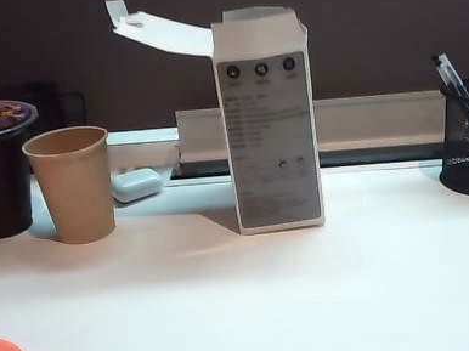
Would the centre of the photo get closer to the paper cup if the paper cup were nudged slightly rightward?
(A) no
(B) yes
(B)
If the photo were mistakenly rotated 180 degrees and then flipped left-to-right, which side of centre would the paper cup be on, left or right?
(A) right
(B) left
(B)
